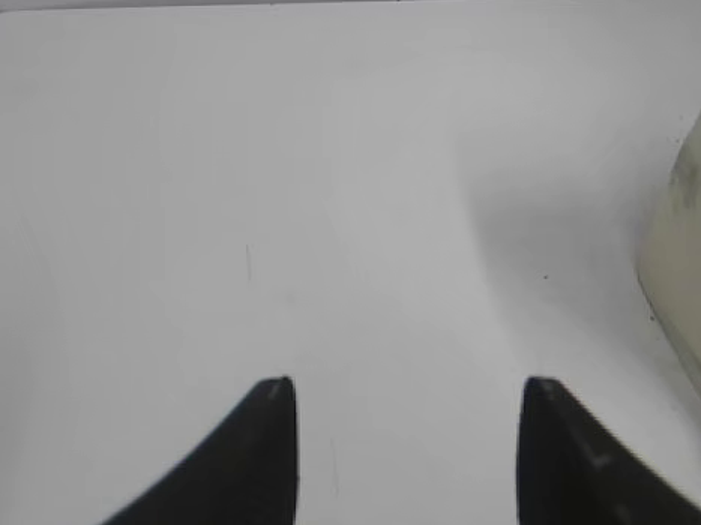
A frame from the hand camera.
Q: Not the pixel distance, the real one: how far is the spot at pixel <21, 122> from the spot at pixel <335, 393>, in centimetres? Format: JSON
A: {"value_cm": 33.8}
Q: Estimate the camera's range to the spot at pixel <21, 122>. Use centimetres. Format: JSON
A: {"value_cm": 56.9}
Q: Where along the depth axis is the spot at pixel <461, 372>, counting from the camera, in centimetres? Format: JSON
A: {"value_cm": 41.5}
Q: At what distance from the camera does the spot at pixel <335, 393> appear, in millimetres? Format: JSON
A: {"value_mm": 407}
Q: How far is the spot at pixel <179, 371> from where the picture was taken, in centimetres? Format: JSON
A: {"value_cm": 41.8}
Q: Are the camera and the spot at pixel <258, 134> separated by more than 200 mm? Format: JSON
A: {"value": true}
